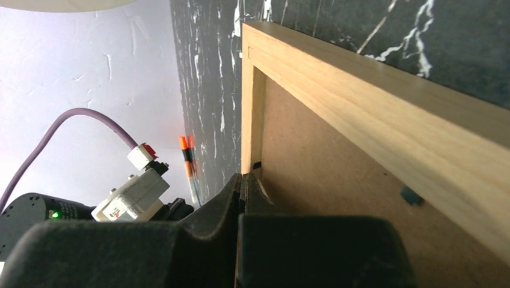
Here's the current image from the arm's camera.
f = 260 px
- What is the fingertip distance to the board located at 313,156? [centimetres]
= 5.9
